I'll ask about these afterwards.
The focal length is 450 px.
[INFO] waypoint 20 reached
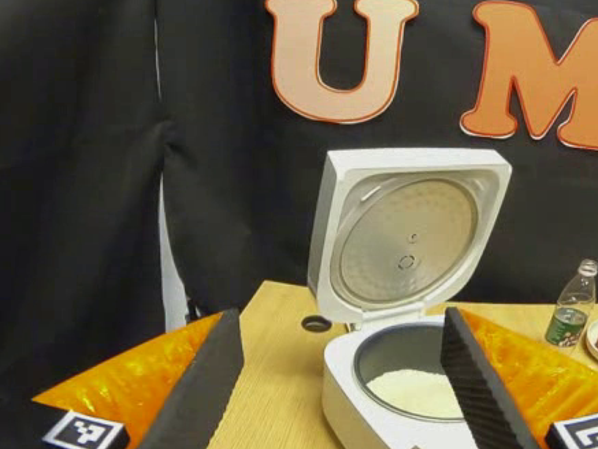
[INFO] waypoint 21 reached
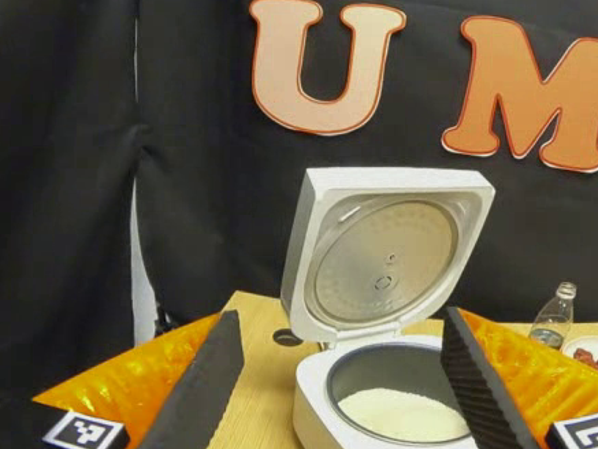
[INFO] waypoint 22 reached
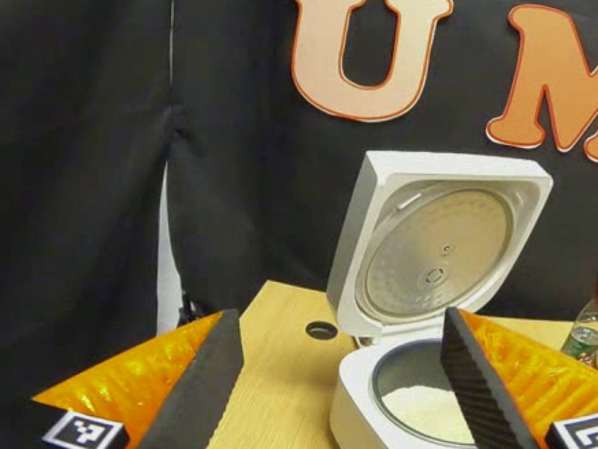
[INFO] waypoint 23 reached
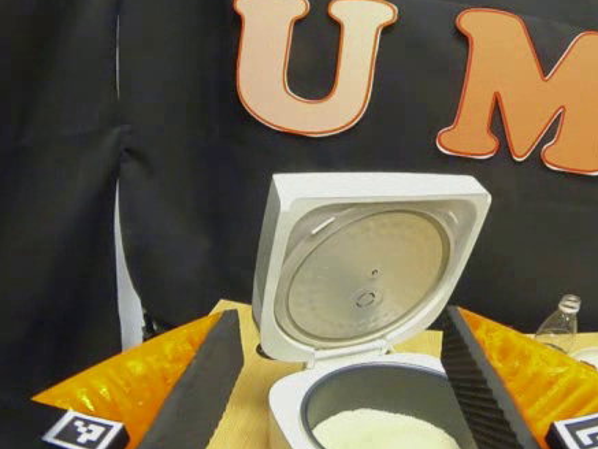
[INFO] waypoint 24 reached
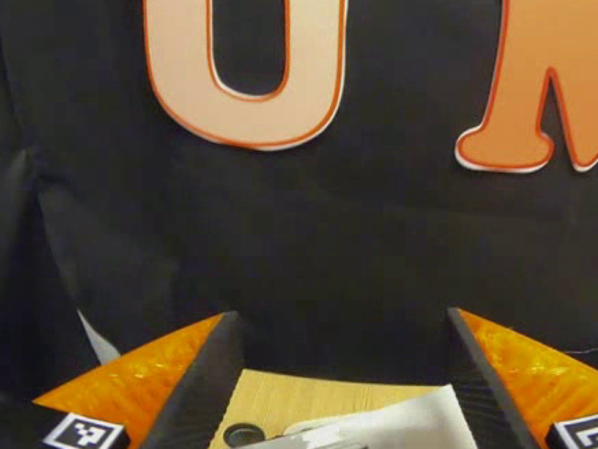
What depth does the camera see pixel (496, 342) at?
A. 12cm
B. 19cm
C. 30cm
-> A. 12cm
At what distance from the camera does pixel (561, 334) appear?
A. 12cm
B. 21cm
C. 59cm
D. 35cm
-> C. 59cm
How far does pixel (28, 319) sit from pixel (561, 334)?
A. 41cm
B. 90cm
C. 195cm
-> B. 90cm
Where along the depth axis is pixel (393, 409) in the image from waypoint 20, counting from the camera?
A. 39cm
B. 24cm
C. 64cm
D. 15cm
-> A. 39cm
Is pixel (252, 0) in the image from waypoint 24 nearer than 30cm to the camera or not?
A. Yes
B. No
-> B. No
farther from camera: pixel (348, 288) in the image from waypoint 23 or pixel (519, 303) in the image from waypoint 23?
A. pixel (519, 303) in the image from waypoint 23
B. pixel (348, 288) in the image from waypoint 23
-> A. pixel (519, 303) in the image from waypoint 23
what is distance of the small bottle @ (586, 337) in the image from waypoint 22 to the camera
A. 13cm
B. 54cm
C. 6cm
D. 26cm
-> B. 54cm
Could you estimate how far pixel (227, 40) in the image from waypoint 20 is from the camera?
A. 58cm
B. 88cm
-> B. 88cm
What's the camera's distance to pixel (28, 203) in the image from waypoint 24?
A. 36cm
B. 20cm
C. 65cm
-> C. 65cm
